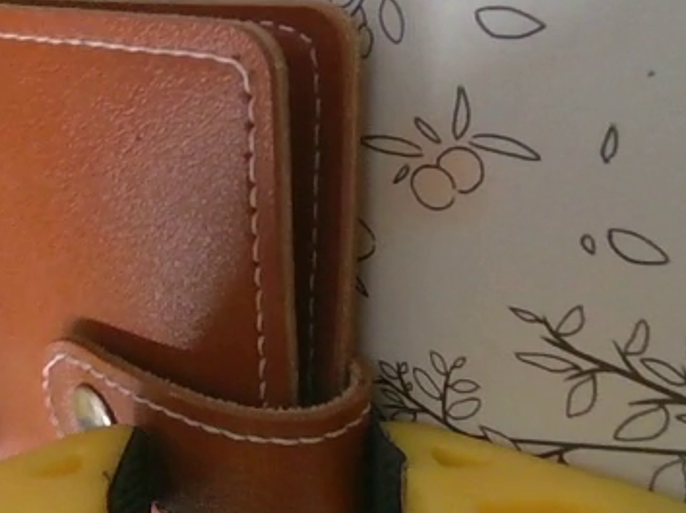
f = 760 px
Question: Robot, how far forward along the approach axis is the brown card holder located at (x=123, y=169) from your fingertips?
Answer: Estimated 0.9 centimetres.

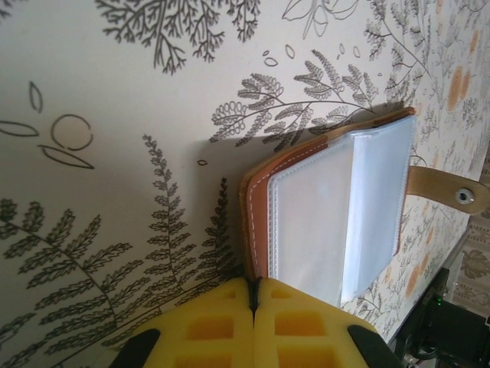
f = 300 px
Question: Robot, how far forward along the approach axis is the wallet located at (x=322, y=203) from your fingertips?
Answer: Estimated 3.4 centimetres.

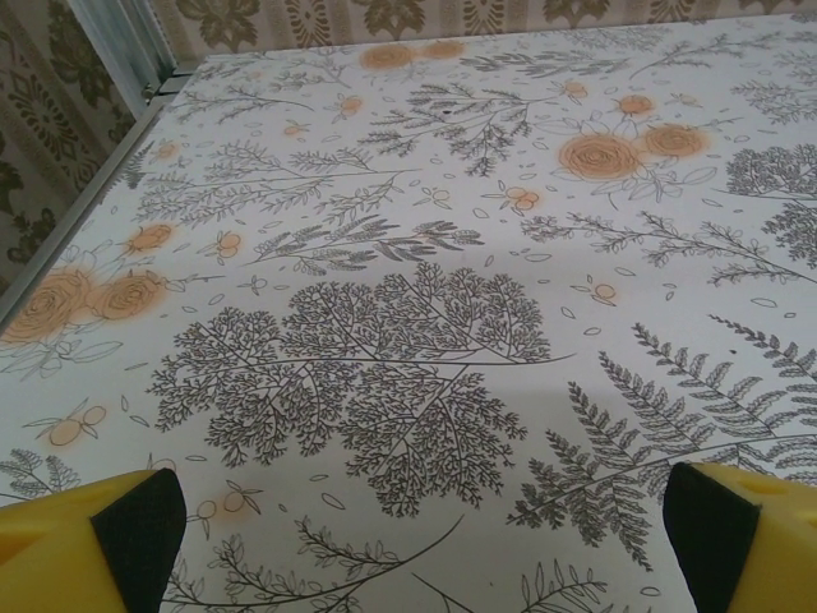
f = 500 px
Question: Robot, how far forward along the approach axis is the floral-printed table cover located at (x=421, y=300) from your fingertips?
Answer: Estimated 12.0 centimetres.

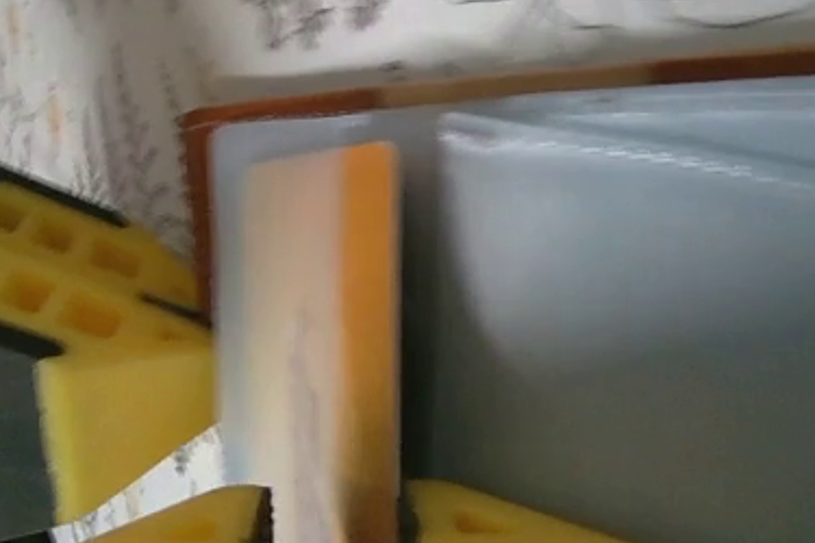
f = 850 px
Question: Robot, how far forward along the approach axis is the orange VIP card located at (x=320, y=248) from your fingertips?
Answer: Estimated 2.4 centimetres.

